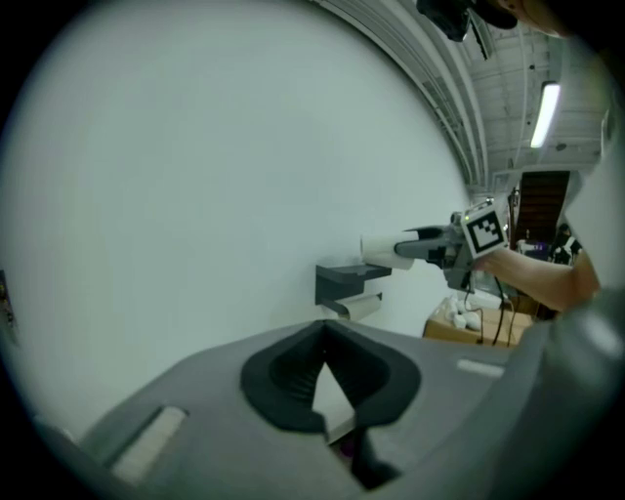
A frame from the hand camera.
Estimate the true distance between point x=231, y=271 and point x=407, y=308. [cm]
69.0 cm
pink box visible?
nope
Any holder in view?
yep
